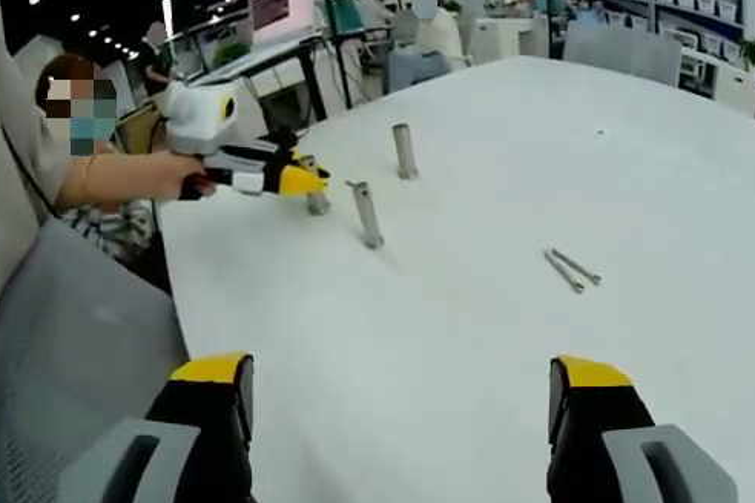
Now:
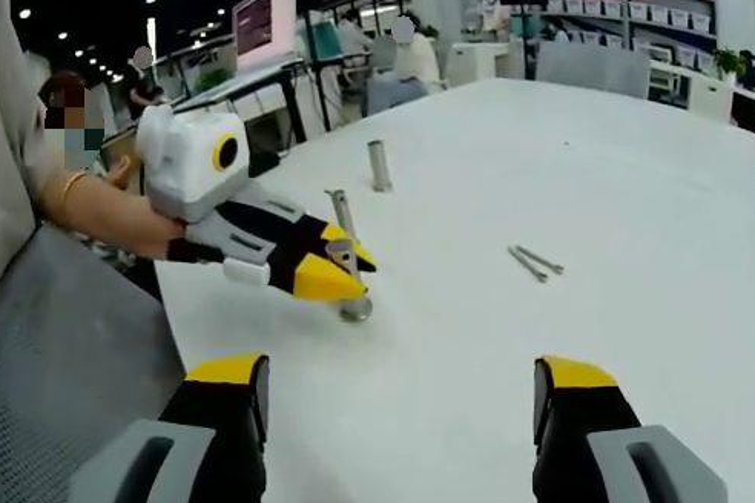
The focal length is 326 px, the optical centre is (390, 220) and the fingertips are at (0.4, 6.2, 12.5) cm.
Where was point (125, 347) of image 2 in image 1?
[132, 346]
